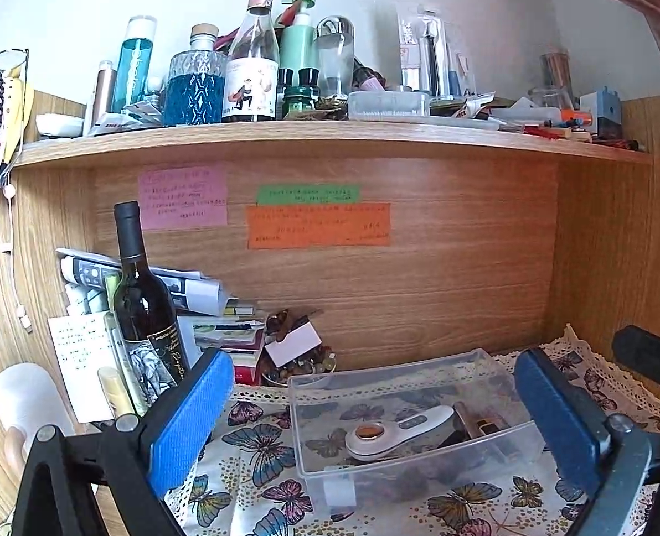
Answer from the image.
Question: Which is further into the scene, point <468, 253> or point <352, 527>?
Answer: Point <468, 253>

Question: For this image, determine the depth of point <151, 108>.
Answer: ~30.6 cm

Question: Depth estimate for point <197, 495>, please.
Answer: ~27.6 cm

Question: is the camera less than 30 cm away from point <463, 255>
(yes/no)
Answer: No

